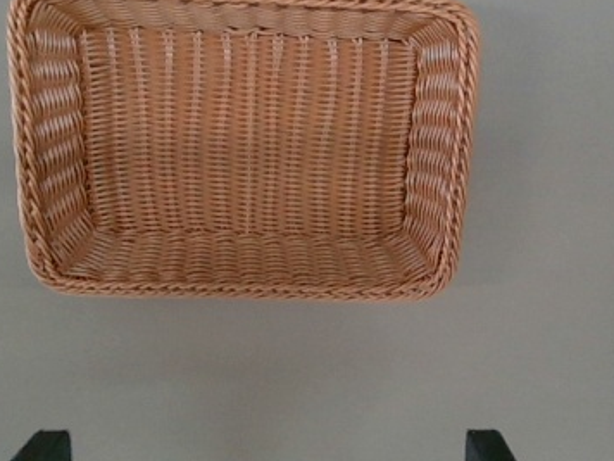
How far does the camera sit from the brown wicker basket at (x=242, y=159) in inches? Roughly is fine.
=> 22 inches from the camera.
the depth at the spot at pixel (x=126, y=323) in inches? Roughly is fine.
=> Estimated at 24 inches.
I'd like to know which is nearer the camera: the spot at pixel (x=30, y=97) or the spot at pixel (x=283, y=225).
=> Going with the spot at pixel (x=30, y=97).
dist the spot at pixel (x=35, y=382) to the brown wicker basket at (x=242, y=159) in inches? Roughly is fine.
=> That's roughly 11 inches.
